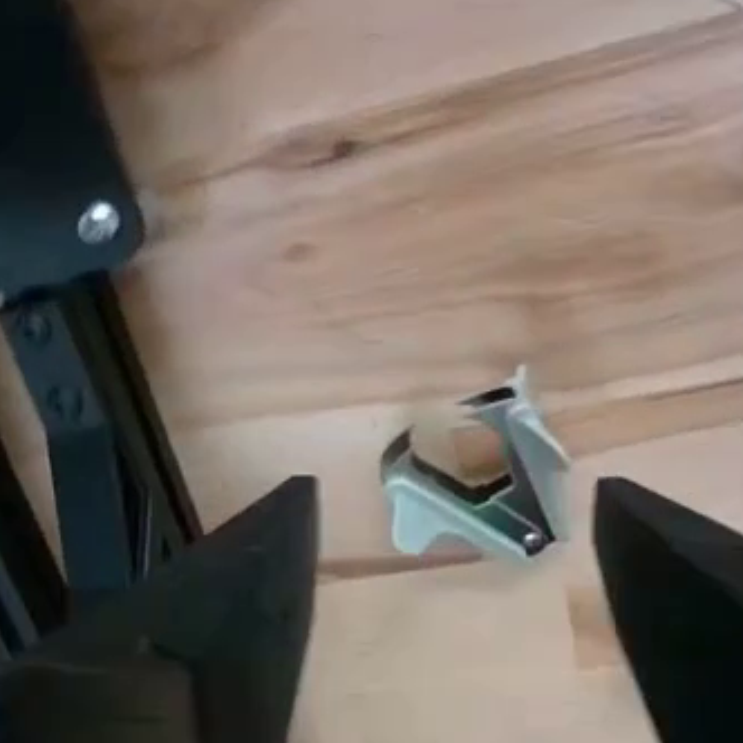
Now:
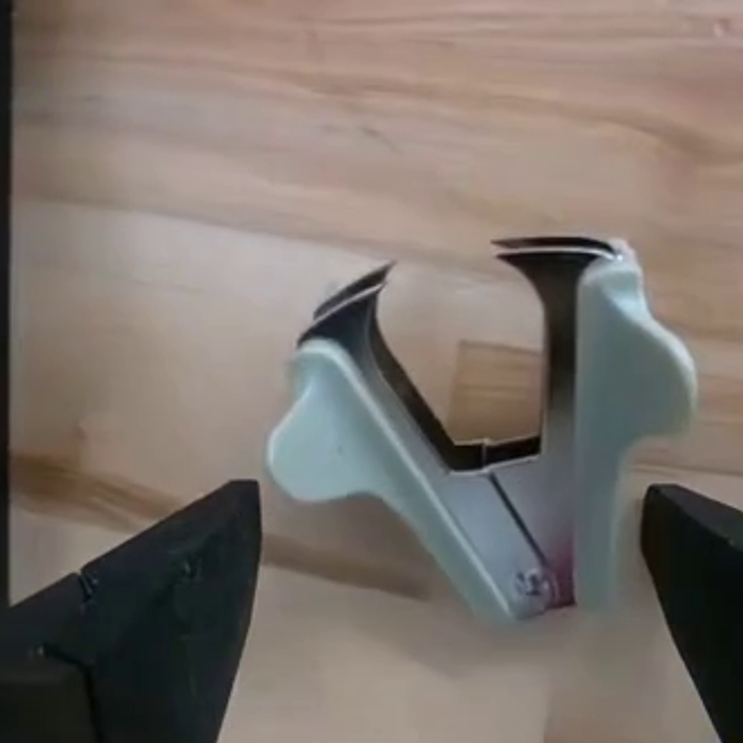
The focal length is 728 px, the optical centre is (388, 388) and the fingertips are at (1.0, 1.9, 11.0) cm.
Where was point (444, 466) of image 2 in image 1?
[470, 506]
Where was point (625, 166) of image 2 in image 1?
[507, 320]
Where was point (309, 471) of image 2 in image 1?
[412, 534]
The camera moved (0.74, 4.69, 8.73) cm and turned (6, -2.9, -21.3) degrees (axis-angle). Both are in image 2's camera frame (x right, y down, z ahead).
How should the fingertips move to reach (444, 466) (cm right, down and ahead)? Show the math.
Same point in image 1: (470, 506)
Lens distortion: small
Corrected for the turn = (470, 506) rotated by (-6, 2.9, 21.3) degrees = (445, 615)
Shift in y = 615 - 466 = 149 px
Pixels from centre = 615 - 388 = 227 px
Depth = (focal length * move down - pixels from centre * move ahead) / shift = (728 * 4.69 - 227 * 8.73) / 149 = (3414.32 - 1981.71) / 149 = 1432.61 / 149 = 9.6 cm
Right of the camera = (x - centre x) * depth / focal length = (444 - 388) * 9.6 / 728 = 0.7 cm
Down from the camera = (y - centre y) * depth / focal length = (466 - 388) * 9.6 / 728 = 1.0 cm
Offset = (right, down, depth) - fingertips = (0.7, 1.0, 9.6) - (1.0, 1.9, 11.0) = (-0.3, -0.9, -1.4) cm
Between the fingers? maybe
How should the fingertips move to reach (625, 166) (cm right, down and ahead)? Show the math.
Same point in image 1: (507, 320)
Lens distortion: small
Corrected for the turn = (507, 320) rotated by (-6, 2.9, 21.3) degrees = (547, 449)
Shift in y = 449 - 166 = 283 px
Pixels from centre = 449 - 388 = 61 px
Depth = (focal length * move down - pixels from centre * move ahead) / shift = (728 * 4.69 - 61 * 8.73) / 283 = (3414.32 - 532.53) / 283 = 2881.79 / 283 = 10.2 cm
Right of the camera = (x - centre x) * depth / focal length = (625 - 388) * 10.2 / 728 = 3.3 cm
Down from the camera = (y - centre y) * depth / focal length = (166 - 388) * 10.2 / 728 = -3.1 cm
Offset = (right, down, depth) - fingertips = (3.3, -3.1, 10.2) - (1.0, 1.9, 11.0) = (2.3, -5.0, -0.8) cm
Between the fingers? no
